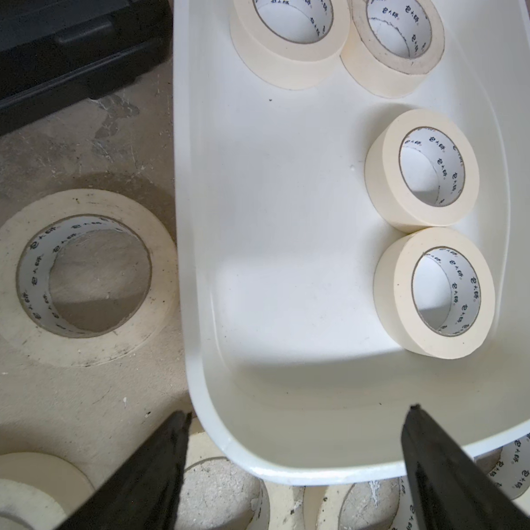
Question: How far are the pincers' tips from the tape roll at pixel (68, 214)?
Answer: 8.4 inches

